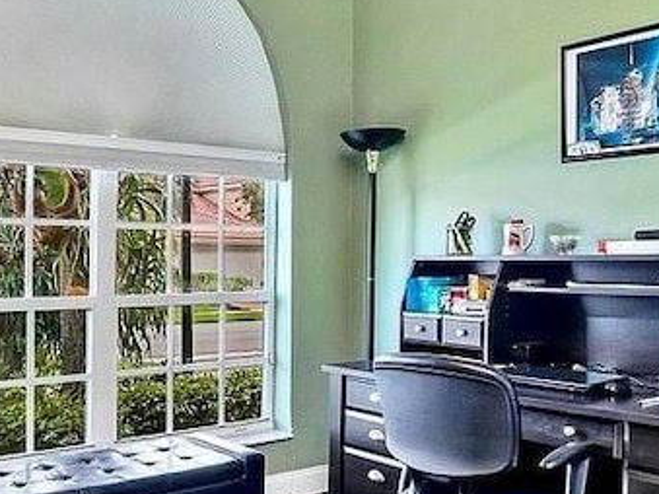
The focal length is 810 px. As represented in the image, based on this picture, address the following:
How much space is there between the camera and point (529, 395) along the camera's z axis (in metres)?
2.70

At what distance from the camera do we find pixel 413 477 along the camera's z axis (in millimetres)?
2629

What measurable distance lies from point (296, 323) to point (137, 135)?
1274 millimetres

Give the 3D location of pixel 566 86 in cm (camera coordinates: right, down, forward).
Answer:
(97, -66, 340)

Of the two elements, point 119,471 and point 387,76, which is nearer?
point 119,471

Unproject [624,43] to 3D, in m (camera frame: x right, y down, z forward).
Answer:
(1.13, -0.78, 3.21)

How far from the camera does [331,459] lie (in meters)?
3.44

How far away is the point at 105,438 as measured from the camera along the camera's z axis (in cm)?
356

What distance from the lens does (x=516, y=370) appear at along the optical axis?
3005mm

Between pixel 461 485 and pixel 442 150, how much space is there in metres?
1.89

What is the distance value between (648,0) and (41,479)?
2.87m

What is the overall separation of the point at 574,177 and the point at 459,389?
53.3 inches

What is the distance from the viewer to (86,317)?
3.52 meters

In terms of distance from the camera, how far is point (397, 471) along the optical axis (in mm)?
3159

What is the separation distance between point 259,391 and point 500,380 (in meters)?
2.07

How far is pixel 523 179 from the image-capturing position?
3.57 m

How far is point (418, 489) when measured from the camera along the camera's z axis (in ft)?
8.56

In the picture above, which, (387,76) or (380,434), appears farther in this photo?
(387,76)

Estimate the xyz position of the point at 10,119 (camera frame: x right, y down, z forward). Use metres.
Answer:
(-1.27, -0.51, 3.17)

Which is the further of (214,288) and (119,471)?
(214,288)

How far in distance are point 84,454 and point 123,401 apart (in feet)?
1.42
